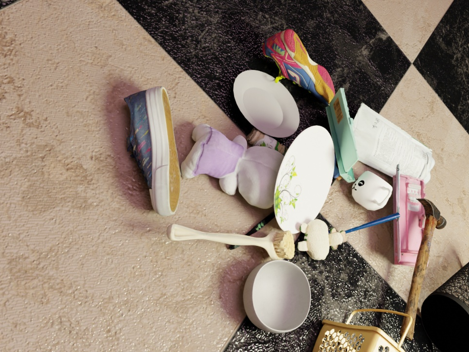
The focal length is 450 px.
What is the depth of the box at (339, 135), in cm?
103.7
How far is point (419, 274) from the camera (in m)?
1.022
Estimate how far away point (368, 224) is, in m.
0.999
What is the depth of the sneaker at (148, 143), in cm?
79.6
